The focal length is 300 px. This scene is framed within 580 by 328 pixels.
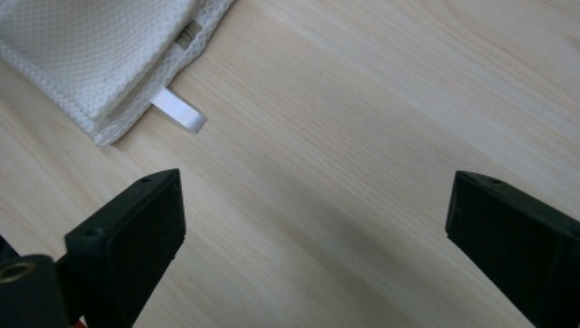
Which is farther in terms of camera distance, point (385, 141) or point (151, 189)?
point (385, 141)

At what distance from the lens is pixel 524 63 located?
0.141 m

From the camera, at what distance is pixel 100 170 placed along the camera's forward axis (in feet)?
0.541

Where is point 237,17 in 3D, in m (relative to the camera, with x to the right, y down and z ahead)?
(-0.029, -0.082, 0.165)

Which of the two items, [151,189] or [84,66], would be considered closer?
[151,189]

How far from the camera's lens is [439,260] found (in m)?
0.135

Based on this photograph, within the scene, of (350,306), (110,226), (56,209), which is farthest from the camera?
(56,209)

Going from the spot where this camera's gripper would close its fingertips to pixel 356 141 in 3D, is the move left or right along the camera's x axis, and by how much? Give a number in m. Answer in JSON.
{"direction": "right", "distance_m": 0.024}

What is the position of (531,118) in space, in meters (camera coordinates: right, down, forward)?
(0.113, -0.021, 0.138)

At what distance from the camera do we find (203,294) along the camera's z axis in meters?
0.148

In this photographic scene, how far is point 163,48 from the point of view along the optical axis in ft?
0.504

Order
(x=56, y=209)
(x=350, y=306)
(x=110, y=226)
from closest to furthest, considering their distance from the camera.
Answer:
1. (x=110, y=226)
2. (x=350, y=306)
3. (x=56, y=209)

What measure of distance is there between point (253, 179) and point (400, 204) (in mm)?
72

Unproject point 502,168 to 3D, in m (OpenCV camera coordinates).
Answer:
(0.099, 0.002, 0.136)

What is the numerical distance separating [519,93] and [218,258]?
6.54 inches

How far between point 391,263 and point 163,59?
0.157 meters

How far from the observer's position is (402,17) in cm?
15.2

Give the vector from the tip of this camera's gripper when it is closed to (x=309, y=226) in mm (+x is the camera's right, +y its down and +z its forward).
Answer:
(1, 24, 33)

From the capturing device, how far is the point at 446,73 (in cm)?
14.6

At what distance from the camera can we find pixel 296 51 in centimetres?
15.7

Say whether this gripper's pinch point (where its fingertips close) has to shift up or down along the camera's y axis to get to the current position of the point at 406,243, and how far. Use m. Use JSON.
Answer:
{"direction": "down", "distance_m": 0.031}

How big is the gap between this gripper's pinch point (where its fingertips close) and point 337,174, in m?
0.037

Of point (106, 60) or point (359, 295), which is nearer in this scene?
point (359, 295)

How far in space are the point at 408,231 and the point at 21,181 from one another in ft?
0.705

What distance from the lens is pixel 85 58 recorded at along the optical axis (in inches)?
6.81

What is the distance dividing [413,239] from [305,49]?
109mm

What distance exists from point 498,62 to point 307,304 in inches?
5.85
